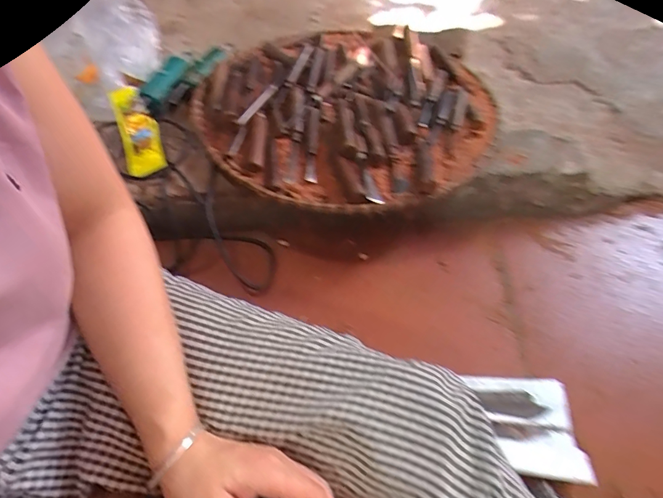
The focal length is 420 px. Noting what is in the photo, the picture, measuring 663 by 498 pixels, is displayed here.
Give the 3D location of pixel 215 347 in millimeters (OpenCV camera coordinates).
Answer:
(-103, 87, 368)

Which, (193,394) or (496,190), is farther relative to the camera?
(496,190)

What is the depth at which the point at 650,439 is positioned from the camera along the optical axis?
51.9 cm

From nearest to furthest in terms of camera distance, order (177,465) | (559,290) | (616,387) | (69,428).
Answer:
(177,465) → (69,428) → (616,387) → (559,290)

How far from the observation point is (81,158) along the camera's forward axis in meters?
0.32

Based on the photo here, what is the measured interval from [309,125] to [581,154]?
0.49 meters

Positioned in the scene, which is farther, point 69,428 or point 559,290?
point 559,290

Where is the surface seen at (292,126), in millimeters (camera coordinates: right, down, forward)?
(-62, -197, 670)

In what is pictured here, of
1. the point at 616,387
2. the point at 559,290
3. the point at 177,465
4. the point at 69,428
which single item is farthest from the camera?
the point at 559,290

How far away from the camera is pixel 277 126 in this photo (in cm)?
66.6

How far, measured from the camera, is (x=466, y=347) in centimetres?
60.3

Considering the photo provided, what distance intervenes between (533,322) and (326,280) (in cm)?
32.0

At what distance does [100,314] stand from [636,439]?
0.62m

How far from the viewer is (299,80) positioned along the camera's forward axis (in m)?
0.71

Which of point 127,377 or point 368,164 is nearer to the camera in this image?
point 127,377

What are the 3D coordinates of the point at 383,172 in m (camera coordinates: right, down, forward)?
(0.078, -0.114, 0.622)

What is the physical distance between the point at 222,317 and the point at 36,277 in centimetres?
18.0

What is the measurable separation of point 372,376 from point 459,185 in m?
0.38

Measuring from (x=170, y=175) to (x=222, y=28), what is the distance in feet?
1.77

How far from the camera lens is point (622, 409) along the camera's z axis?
53.2 cm

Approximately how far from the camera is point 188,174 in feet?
2.11

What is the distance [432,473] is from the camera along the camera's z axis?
0.33m

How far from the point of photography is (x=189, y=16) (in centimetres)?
103.0
